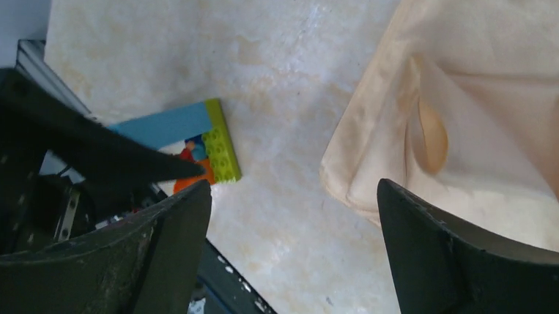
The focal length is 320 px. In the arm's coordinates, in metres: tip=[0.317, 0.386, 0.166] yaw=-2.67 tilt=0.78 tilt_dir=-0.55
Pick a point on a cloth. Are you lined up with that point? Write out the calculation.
Cloth: pixel (476, 121)
Spot straight below the gripper: (373, 130)
Gap right in the image: about 0.079 m
Gap up in the image: about 0.015 m
Image right, in the arm's axes = (cos(yaw), sin(yaw)) = (cos(-2.67), sin(-2.67)) = (-0.891, -0.454)
Image up, in the arm's axes = (-sin(yaw), cos(yaw)) = (0.454, -0.891)
Move = gap right * image right + gap up * image up = 0.079 * (-0.891, -0.454) + 0.015 * (0.454, -0.891) = (-0.064, -0.049) m
New position = tip + move = (0.317, 0.386) + (-0.064, -0.049) = (0.253, 0.337) m
Distance to move = sqrt((-0.064)^2 + (-0.049)^2) = 0.081 m
Lined up (within 0.02 m)? 0.081 >= 0.02, so no
